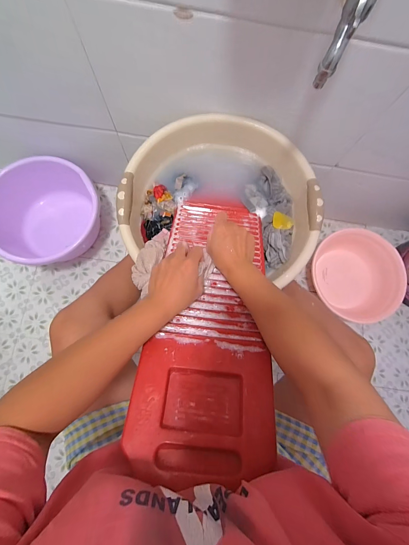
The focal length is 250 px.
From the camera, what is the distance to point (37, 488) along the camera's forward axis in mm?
230

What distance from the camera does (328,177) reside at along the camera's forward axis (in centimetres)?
106.1

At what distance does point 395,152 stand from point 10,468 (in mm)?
1242

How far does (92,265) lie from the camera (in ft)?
3.02

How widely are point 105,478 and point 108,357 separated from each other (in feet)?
0.40

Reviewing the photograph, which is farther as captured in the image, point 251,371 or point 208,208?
point 208,208

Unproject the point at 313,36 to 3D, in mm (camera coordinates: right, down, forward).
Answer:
(173, -375, 392)

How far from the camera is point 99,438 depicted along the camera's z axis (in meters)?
0.44

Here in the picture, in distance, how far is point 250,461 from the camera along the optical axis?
0.989ft

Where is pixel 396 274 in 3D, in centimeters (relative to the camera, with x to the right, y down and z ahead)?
(67.2, 0.8, 86.6)

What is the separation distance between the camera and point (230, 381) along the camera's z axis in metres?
0.36

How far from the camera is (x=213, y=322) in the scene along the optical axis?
15.74 inches

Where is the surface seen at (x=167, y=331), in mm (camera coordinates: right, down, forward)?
(-57, 92, 386)

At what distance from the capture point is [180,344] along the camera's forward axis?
379mm

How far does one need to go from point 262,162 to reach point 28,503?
2.227ft

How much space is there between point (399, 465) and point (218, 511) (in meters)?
0.17

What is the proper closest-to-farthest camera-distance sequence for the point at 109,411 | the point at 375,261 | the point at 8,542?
the point at 8,542 < the point at 109,411 < the point at 375,261

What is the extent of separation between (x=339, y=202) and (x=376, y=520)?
115.1 centimetres

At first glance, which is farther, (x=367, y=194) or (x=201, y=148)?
(x=367, y=194)

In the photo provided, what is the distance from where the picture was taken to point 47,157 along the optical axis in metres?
0.77

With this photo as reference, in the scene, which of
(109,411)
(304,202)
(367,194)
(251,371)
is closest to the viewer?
(251,371)

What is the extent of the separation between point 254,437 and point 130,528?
0.17 meters

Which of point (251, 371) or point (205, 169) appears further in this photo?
point (205, 169)
